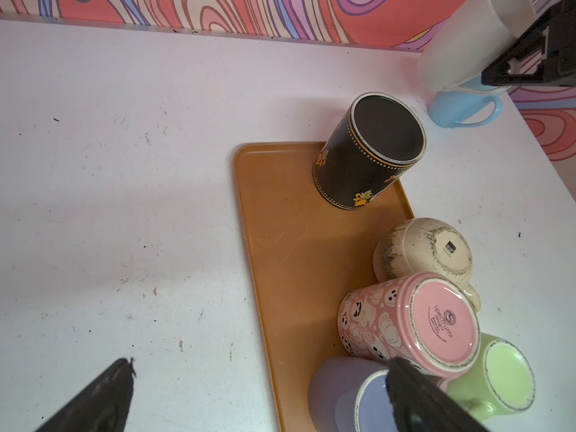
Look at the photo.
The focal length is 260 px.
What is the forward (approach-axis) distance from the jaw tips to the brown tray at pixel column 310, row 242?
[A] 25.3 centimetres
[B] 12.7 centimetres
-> A
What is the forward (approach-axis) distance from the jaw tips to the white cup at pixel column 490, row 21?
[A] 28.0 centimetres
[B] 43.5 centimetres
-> A
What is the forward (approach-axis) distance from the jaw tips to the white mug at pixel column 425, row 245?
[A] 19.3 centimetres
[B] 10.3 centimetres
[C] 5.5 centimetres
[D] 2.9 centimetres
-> A
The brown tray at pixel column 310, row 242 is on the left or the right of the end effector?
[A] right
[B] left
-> A
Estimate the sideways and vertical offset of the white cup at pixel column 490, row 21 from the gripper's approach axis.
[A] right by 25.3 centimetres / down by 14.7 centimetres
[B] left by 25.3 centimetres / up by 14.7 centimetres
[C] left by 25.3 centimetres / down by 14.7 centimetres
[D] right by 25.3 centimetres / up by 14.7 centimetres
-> D
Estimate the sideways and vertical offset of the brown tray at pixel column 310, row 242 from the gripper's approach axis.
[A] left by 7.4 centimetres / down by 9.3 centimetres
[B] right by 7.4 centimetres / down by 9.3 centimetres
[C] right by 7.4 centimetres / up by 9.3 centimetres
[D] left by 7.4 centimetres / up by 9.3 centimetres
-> B
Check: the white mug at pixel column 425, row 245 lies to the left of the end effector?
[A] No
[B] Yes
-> A
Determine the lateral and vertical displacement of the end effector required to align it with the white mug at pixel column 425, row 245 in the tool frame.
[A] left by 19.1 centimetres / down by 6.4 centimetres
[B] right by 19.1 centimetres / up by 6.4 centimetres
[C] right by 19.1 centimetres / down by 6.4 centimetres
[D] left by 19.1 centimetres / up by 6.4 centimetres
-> C
